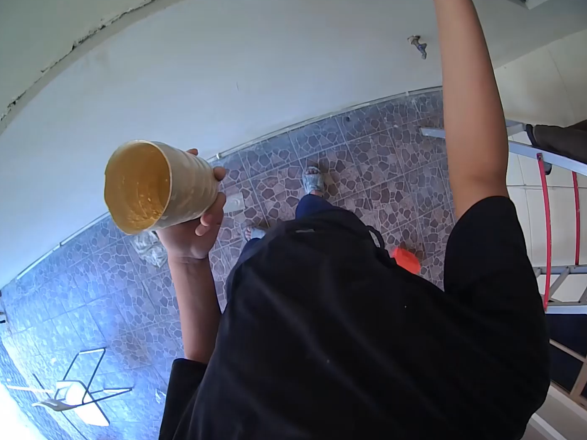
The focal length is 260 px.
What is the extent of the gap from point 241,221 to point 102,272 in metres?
1.04

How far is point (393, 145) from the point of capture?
1.46 m

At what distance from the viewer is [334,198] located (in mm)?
1449

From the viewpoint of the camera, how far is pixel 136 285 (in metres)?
1.39

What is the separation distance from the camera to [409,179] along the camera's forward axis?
57.99 inches

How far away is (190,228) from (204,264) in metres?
0.07

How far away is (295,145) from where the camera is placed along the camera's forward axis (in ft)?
4.59

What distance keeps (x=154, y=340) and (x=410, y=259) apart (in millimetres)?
1760

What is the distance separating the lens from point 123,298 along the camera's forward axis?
54.62 inches

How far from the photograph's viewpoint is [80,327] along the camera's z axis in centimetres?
135.7

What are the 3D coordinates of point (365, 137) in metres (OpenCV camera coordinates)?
(0.425, -0.484, 1.431)

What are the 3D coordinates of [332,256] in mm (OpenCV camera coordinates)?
(49, 45, 317)

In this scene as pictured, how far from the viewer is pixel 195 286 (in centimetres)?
35.4

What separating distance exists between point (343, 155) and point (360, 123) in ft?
0.77

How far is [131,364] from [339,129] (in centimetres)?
215.7

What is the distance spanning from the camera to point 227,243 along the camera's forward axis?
1428 millimetres

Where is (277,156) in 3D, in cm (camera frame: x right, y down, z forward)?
(-8.8, -35.1, 139.7)
